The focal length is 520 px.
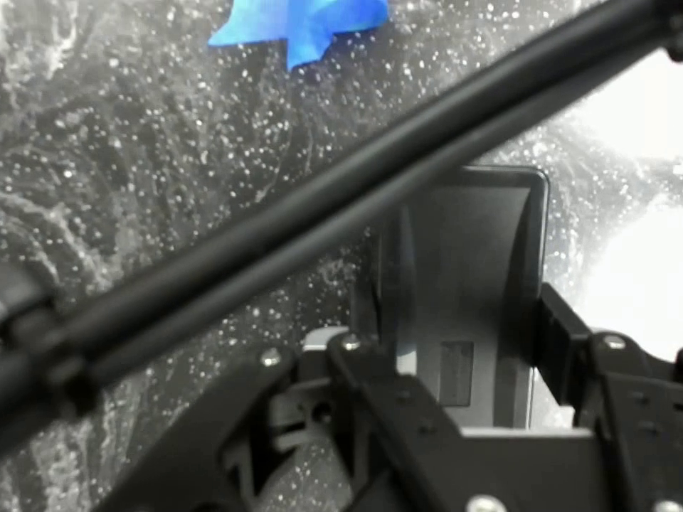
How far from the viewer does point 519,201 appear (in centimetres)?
14.7

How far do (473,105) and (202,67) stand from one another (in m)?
0.103

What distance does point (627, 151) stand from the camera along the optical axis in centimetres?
18.4

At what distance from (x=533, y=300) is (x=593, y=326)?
55mm

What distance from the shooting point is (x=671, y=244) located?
0.189m

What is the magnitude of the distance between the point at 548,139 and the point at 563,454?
4.89 inches

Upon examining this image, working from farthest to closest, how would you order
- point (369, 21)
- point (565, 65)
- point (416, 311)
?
point (369, 21) → point (416, 311) → point (565, 65)

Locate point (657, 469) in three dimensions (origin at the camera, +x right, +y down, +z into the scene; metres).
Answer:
(0.046, 0.031, 0.076)

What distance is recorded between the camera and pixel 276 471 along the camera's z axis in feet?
0.378

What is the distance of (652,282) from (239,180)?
0.505 ft

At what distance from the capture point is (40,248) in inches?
6.94

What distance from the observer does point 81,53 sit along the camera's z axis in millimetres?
171

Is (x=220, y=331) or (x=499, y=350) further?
(x=220, y=331)

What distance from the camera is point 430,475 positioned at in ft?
0.245

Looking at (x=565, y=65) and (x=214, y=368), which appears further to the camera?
(x=214, y=368)

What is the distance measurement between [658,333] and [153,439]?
0.617ft

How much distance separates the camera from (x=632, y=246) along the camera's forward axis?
18.8cm

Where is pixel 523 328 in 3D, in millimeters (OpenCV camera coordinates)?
(54, 21, 153)

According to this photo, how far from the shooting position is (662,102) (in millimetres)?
182

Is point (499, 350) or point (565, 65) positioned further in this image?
point (499, 350)

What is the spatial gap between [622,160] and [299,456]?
158 millimetres

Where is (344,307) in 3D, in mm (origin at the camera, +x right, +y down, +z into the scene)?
(1, 18, 184)

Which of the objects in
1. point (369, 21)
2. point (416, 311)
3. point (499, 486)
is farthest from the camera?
point (369, 21)
